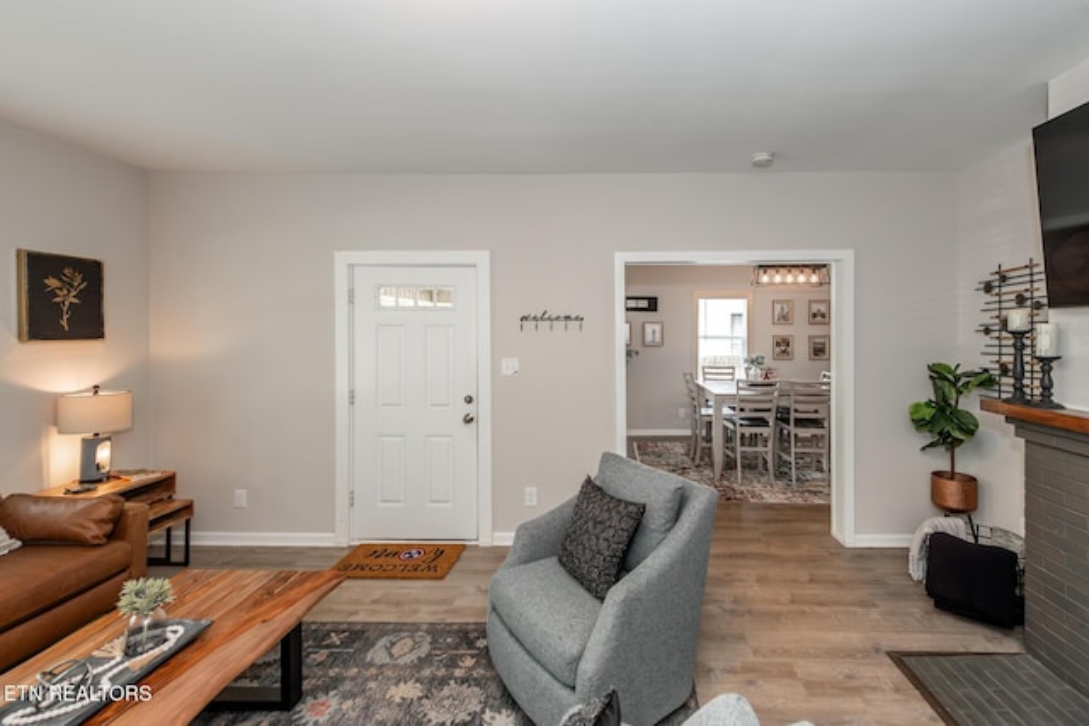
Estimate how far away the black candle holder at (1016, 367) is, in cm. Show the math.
Endpoints: (1017, 331), (1017, 404)
Actual size: about 33.4 cm
Size in pixels = 404 - 331 = 73 px
Focal length: about 560 px
Depth = focal length * actual size / size in pixels = 560 * 33.4 / 73 = 256.2 cm
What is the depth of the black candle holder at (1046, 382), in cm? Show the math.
Endpoints: (1047, 356), (1049, 408)
Actual size: about 22.4 cm
Size in pixels = sqrt((1049 - 1047)^2 + (408 - 356)^2) = 52 px
Depth = focal length * actual size / size in pixels = 560 * 22.4 / 52 = 241.2 cm
